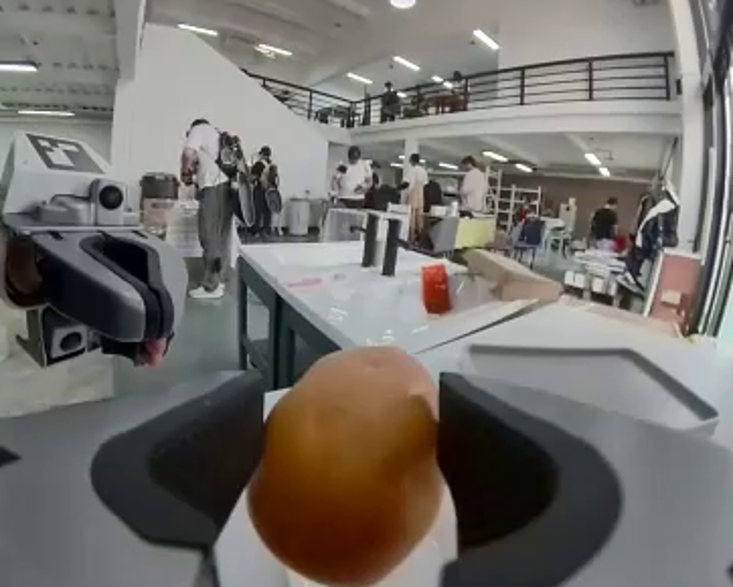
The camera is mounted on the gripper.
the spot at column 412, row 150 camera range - 3.12m
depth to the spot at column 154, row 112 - 2.16m
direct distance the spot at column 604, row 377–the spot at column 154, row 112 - 3.46m
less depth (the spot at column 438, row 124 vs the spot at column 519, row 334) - the spot at column 519, row 334
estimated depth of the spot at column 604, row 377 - 0.41m
